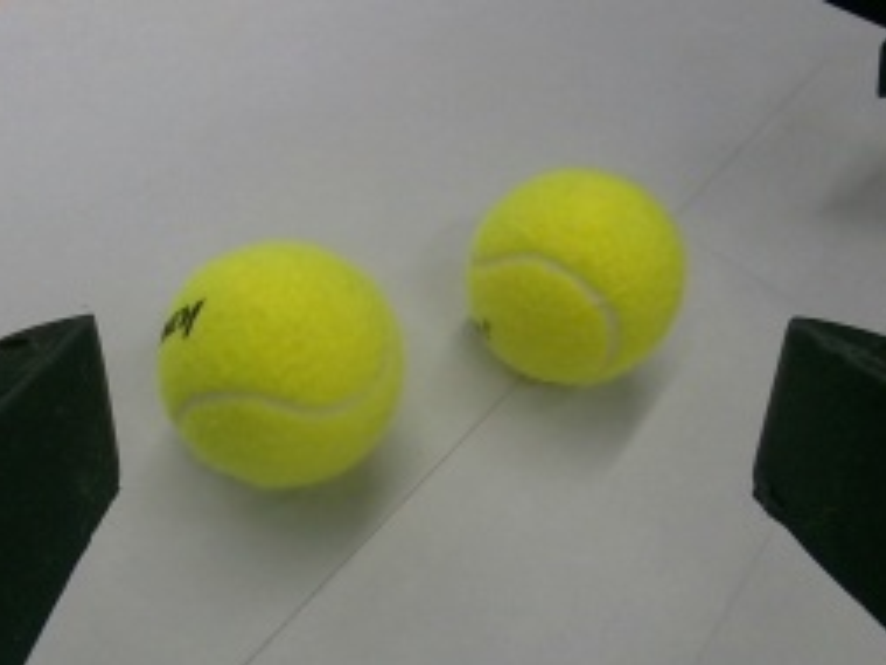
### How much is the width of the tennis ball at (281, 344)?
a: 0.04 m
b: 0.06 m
b: 0.06 m

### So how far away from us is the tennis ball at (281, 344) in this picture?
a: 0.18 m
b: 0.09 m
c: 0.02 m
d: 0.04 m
a: 0.18 m

